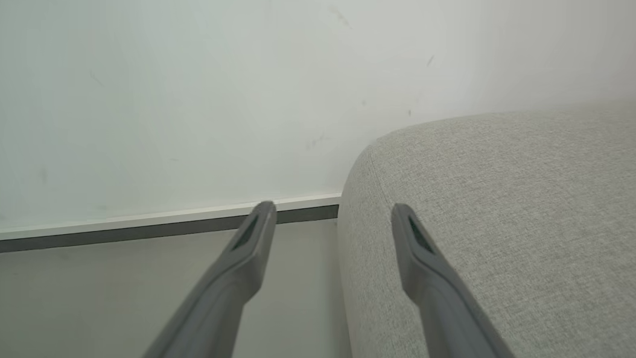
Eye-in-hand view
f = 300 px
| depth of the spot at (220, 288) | 76 millimetres. |
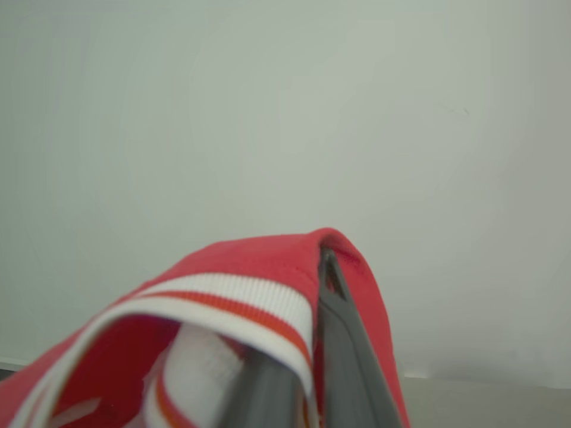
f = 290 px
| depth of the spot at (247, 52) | 530 millimetres. |
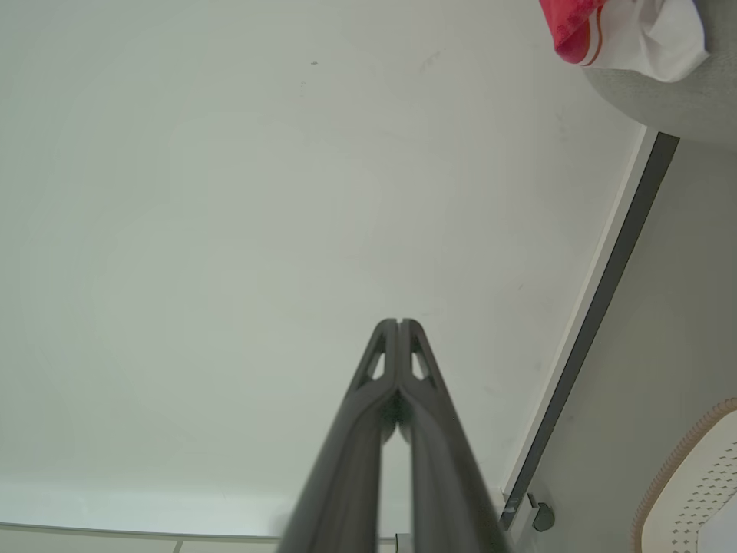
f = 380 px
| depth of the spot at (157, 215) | 671 millimetres. |
